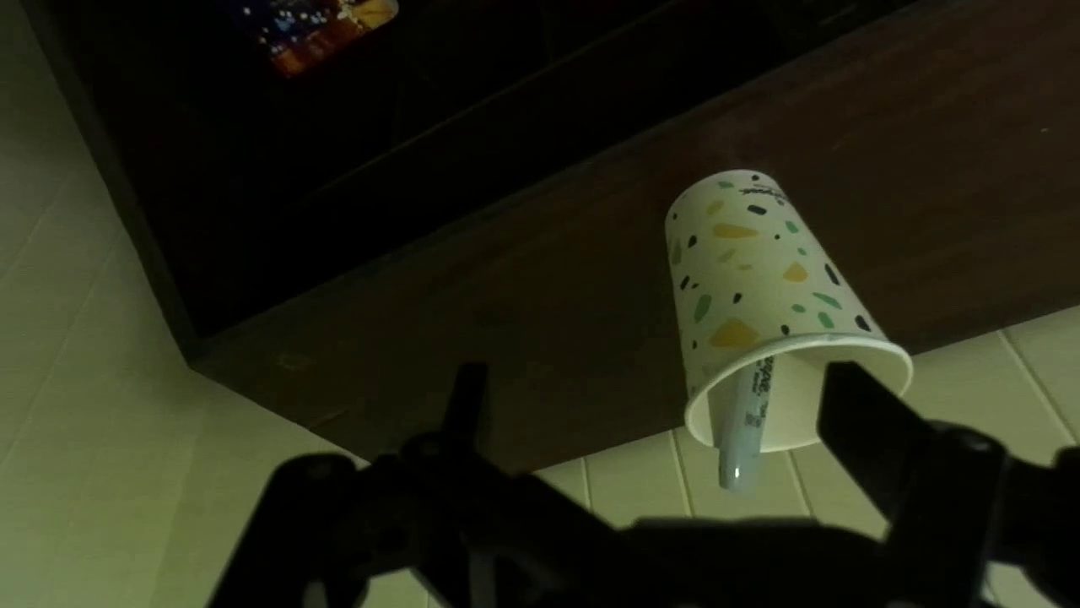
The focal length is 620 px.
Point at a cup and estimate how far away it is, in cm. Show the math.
Pixel: (766, 301)
Edge pixels: (685, 374), (832, 262)
Span in pixels = sqrt((832 - 685)^2 + (374 - 262)^2) = 185 px
True span: about 7.5 cm
Depth = focal length * true span / span in pixels = 620 * 7.5 / 185 = 25.1 cm
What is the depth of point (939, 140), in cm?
29.2
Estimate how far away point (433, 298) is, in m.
0.35
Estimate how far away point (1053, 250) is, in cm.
36.3
